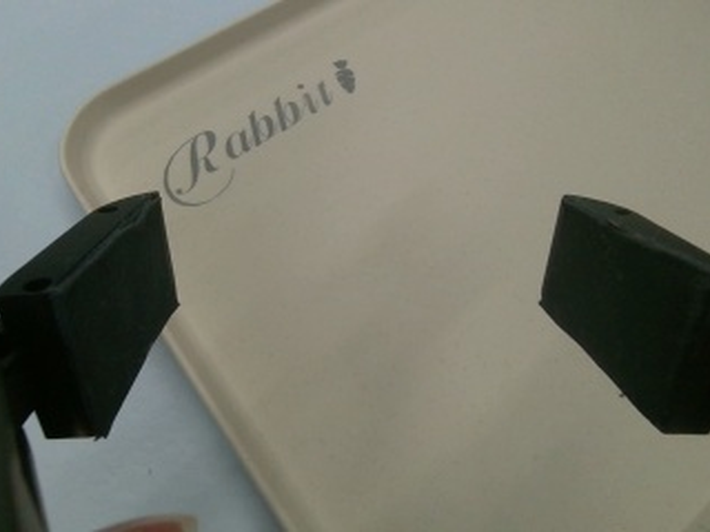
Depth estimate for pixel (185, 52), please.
0.213 m
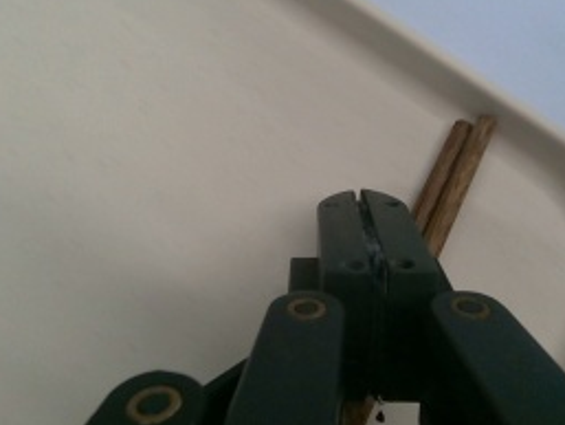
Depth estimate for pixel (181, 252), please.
0.116 m
